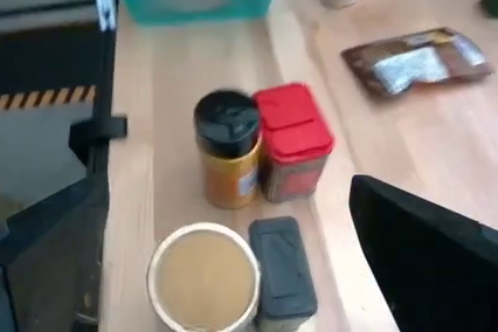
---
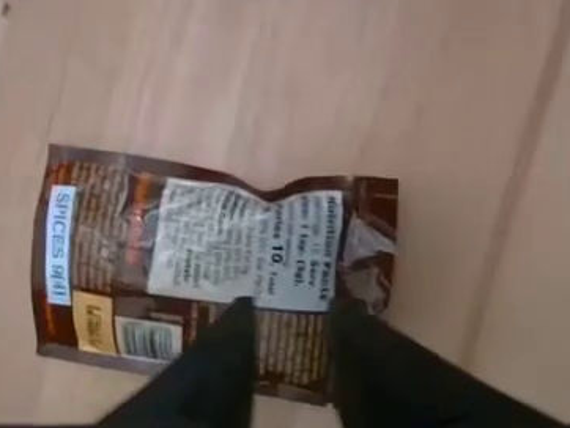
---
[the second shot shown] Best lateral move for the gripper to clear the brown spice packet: right.
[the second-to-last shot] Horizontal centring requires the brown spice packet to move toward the left.
